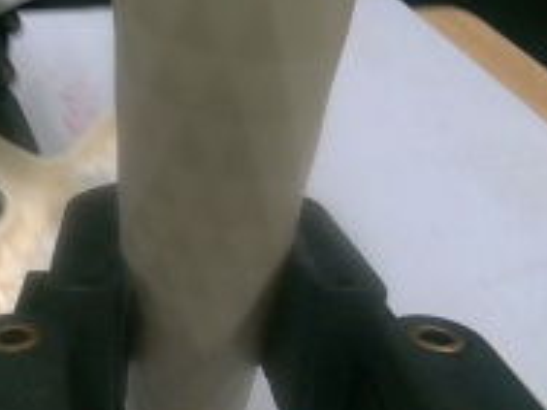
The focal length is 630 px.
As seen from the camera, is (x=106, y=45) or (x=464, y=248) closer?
(x=464, y=248)

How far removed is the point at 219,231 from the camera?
77mm

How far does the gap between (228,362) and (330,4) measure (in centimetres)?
5.3

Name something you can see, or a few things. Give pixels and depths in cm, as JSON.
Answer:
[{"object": "dustpan", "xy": [4, 254], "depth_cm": 25.4}]

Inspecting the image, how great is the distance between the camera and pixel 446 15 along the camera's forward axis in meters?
0.594

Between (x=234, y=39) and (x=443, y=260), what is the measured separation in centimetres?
28.8

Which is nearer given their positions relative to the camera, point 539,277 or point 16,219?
point 16,219

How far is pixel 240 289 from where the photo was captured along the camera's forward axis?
85 mm

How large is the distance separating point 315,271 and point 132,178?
1.03 inches

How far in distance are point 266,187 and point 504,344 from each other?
26.0 cm

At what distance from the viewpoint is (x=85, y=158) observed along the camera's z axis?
0.301 m

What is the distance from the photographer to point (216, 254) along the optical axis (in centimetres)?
7.9

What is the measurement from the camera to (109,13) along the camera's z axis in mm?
420

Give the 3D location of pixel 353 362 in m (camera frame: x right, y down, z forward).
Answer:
(0.010, 0.020, 0.082)

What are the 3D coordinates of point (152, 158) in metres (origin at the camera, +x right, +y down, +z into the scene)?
(-0.014, -0.005, 0.073)

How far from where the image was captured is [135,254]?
8.3 cm

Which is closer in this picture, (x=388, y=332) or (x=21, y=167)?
(x=388, y=332)

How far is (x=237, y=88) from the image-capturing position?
0.065 metres
